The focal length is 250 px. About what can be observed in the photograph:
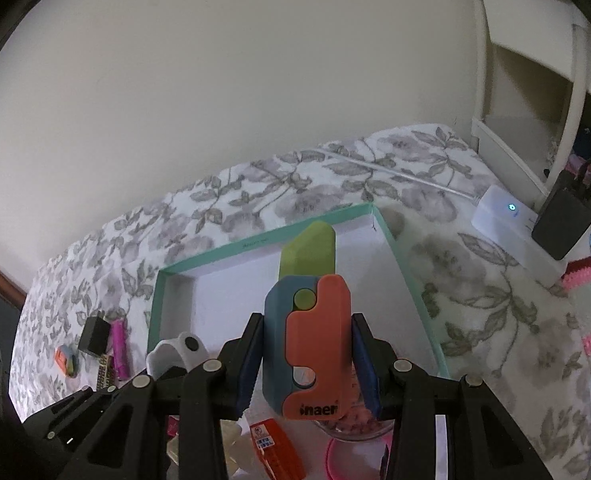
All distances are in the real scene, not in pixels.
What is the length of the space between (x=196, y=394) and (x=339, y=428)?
0.089 meters

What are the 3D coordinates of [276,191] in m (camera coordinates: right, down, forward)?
(-0.024, -0.060, 0.301)

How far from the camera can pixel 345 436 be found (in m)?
0.100

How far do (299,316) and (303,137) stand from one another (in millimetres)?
312

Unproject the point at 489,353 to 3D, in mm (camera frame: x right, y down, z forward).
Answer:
(147, 84, 127)

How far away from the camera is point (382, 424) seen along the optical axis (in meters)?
0.098

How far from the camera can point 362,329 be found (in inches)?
3.87

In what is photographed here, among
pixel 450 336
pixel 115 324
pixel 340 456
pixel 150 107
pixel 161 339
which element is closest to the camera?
pixel 340 456

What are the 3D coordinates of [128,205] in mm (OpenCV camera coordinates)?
(-338, -75, 412)

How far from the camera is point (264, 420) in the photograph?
0.131 meters

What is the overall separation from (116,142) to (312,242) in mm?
414

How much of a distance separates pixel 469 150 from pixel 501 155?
0.250 ft

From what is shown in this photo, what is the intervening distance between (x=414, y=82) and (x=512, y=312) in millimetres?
334

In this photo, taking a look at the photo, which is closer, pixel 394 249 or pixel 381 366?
pixel 381 366

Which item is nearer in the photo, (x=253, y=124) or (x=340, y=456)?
(x=340, y=456)

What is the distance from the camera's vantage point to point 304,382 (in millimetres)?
90

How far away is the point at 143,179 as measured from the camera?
37.8 centimetres

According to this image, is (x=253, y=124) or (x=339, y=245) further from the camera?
(x=253, y=124)

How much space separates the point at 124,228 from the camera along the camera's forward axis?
376 mm

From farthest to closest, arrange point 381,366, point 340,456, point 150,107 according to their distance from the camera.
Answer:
point 150,107
point 340,456
point 381,366

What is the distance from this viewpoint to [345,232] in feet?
0.744

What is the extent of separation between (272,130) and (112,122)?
281mm

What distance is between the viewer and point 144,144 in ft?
1.093
